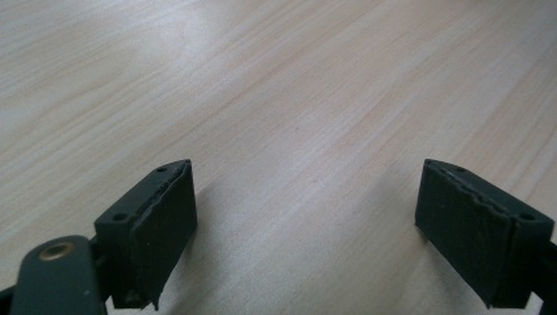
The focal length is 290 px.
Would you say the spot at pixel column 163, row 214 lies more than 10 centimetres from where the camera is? nope
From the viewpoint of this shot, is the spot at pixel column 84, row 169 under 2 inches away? nope
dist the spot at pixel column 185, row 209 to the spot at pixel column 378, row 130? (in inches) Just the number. 3.4
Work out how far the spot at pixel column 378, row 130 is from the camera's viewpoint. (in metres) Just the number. 0.126
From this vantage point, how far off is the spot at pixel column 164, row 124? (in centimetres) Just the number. 12.7
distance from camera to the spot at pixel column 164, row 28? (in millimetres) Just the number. 156
